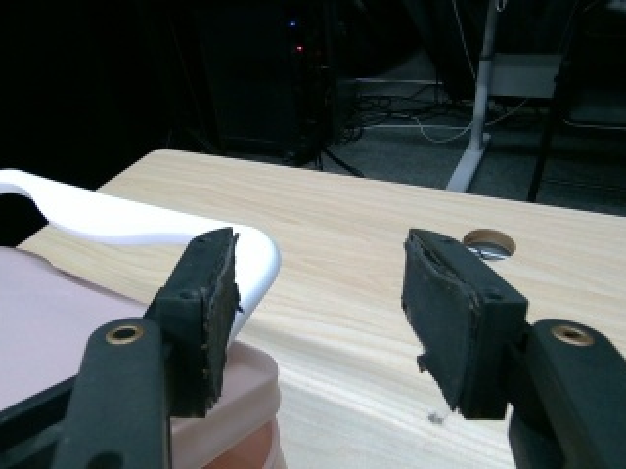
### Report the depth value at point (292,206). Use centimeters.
53.7cm

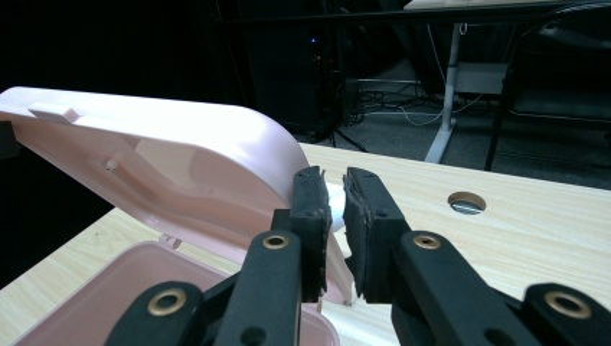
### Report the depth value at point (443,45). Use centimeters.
165.6cm

